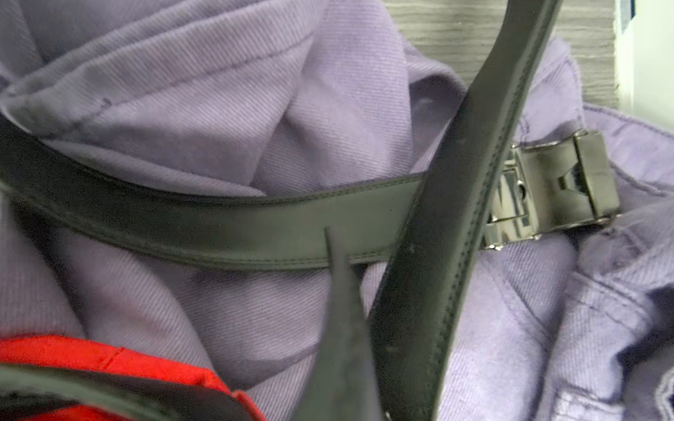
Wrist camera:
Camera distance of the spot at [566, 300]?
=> It's about 130 millimeters away.
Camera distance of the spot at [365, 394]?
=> It's about 79 millimeters away.
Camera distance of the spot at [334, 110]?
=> It's about 127 millimeters away.
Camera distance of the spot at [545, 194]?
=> It's about 138 millimeters away.
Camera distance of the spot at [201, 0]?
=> It's about 103 millimeters away.
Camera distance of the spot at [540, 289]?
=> It's about 137 millimeters away.
